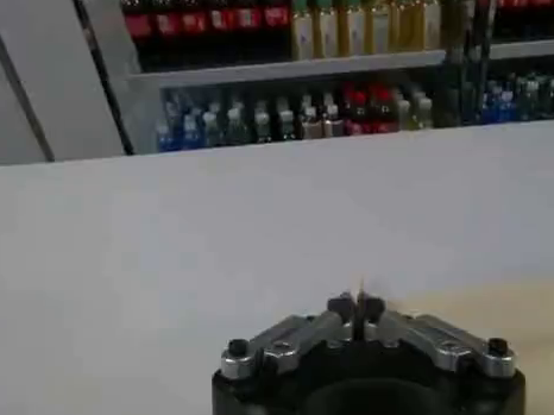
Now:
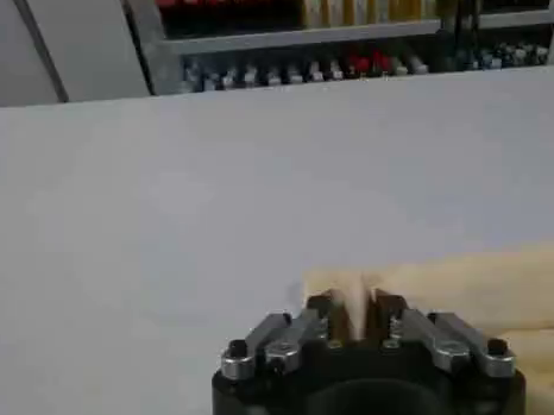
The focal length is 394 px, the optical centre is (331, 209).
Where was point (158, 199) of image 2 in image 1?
[8, 385]
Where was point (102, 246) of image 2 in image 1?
out of view
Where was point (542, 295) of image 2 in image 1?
out of view
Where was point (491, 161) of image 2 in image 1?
out of view
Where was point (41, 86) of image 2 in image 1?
[13, 119]
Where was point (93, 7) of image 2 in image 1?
[70, 36]
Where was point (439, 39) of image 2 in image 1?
[443, 70]
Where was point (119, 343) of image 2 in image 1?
out of view
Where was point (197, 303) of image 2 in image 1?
out of view
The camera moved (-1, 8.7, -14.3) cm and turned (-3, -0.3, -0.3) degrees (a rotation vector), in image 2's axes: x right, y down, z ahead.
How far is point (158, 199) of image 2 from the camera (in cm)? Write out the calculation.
In image 1: (8, 385)
Lens distortion: small
Corrected for the turn = (8, 385) rotated by (3, 0.3, 0.3) degrees = (17, 358)
Parallax in y = 358 - 199 = 159 px
Pixels from centre = 358 - 209 = 149 px
Depth = (focal length * move down - pixels from centre * move ahead) / parallax = (394 * 8.7 - 149 * (-14.3)) / 159 = (3427.8 - (-2130.7)) / 159 = 5558.5 / 159 = 35.0 cm
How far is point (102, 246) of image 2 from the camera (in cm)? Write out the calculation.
In image 1: out of view, so can't triangulate
Estimated depth ~ 29.5 cm
